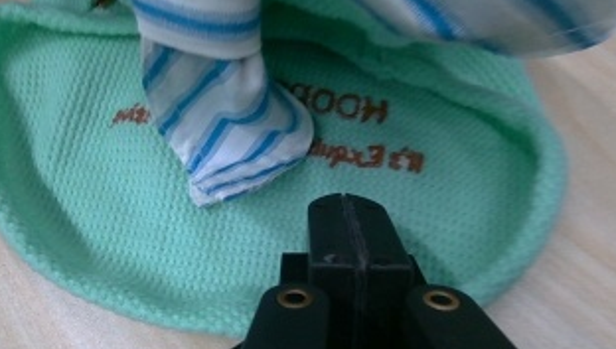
What's the z-distance of point (474, 273) from the camera? Roughly is fine. -> 0.11 meters
From the camera, how far is point (384, 284)? Roughly is fine. -> 0.07 meters
How far off is point (151, 239) from whoever took this picture? Roughly is fine. -> 0.12 meters
Estimate depth: point (206, 294). Roughly is fine. -> 0.11 meters
Compared with point (42, 111), is point (50, 342) farther from the camera? -> No
Tell me how far into the scene point (52, 77) sits, measured from the camera. Roughly is fine. -> 0.14 meters
